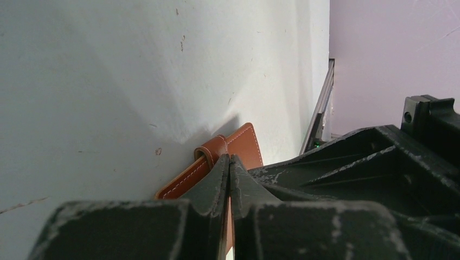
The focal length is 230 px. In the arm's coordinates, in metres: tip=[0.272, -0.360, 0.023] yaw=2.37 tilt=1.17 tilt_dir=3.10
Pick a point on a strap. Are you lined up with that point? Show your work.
Strap: pixel (240, 144)
Where the gripper would land if lowered vertically: (228, 158)
Gap right in the picture ≈ 0.028 m
Gap up in the picture ≈ 0.002 m
Picture right, in the arm's axes = (cos(yaw), sin(yaw)) = (cos(2.37), sin(2.37)) = (-0.717, 0.697)
Picture up, in the arm's axes = (-sin(yaw), cos(yaw)) = (-0.697, -0.717)
Move = gap right × picture right + gap up × picture up = 0.028 × (-0.717, 0.697) + 0.002 × (-0.697, -0.717) = (-0.021, 0.018) m
Goal = tip + move = (0.272, -0.360) + (-0.021, 0.018) = (0.251, -0.342) m
Length of the move = √((-0.021)² + 0.018²) = 0.028 m
Lined up (within 0.02 m)? 0.028 ≥ 0.02, so no
